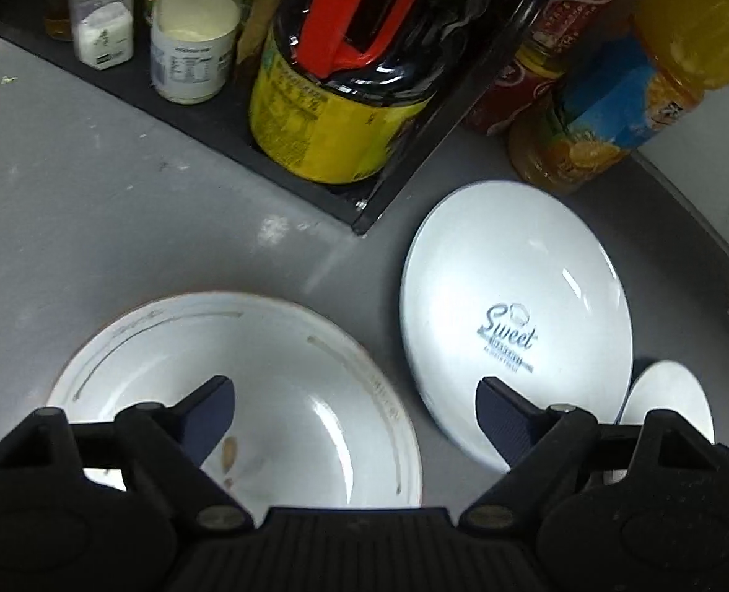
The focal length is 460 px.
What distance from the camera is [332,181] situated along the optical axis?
266 millimetres

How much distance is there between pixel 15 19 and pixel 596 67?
0.44m

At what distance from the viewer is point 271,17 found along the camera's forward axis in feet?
0.77

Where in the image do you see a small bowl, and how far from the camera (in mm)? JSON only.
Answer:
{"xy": [671, 393], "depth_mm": 345}

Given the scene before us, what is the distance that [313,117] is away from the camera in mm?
217

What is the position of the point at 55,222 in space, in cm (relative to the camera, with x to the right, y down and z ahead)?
(-18.7, -4.2, 23.0)

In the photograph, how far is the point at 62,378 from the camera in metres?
0.18

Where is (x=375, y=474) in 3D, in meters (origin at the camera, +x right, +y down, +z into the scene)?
(0.006, 0.098, 0.238)

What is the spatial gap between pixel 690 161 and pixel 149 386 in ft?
1.60

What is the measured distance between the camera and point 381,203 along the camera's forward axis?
26.1 centimetres

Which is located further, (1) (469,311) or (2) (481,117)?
(2) (481,117)

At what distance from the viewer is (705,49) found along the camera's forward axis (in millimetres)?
192

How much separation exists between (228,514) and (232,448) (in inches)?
7.17

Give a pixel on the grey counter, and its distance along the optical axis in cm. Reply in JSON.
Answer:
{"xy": [52, 207], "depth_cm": 23.2}

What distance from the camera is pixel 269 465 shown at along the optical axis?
0.765 ft

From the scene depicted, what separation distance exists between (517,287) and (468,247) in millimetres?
53

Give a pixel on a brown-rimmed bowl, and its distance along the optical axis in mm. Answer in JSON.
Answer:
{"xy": [262, 368], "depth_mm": 240}

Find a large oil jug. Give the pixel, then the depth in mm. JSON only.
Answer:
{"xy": [362, 46], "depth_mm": 192}

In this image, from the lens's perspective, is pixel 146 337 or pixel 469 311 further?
pixel 469 311

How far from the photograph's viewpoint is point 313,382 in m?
0.24

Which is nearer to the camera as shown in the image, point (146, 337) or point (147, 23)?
point (146, 337)
